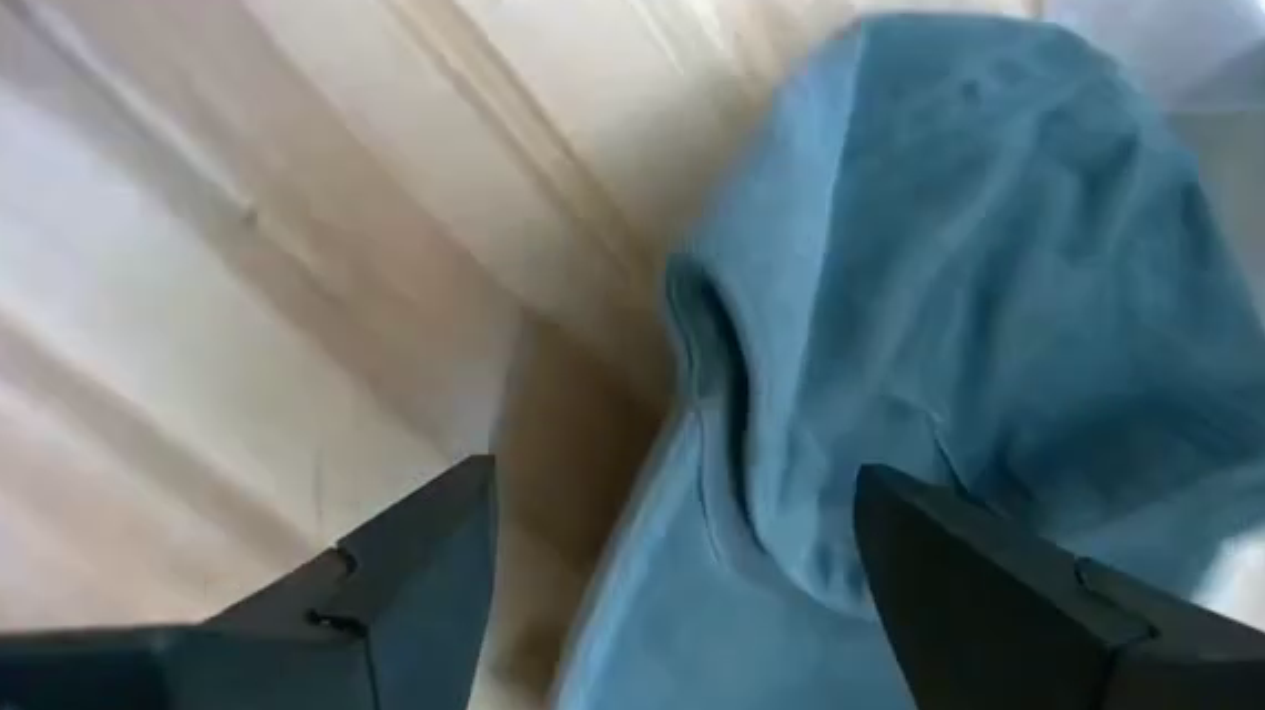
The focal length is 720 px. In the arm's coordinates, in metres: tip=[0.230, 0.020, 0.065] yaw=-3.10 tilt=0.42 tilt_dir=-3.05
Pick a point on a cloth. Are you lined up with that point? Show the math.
Cloth: at (964, 316)
Going straight down, the gripper lands at: (563, 372)
Error right in the image ~ 0.105 m
Error up in the image ~ 0.007 m
Image right, in the arm's axes = (cos(yaw), sin(yaw)) = (cos(-3.10), sin(-3.10)) = (-0.999, -0.042)
Image up, in the arm's axes = (-sin(yaw), cos(yaw)) = (0.042, -0.999)
Move = error right * image right + error up * image up = 0.105 * (-0.999, -0.042) + 0.007 * (0.042, -0.999) = (-0.105, -0.011) m
Target = tip + move = (0.230, 0.020) + (-0.105, -0.011) = (0.125, 0.009) m
Distance to move = sqrt((-0.105)**2 + (-0.011)**2) = 0.106 m
Lined up (within 0.02 m)? 0.106 >= 0.02, so no
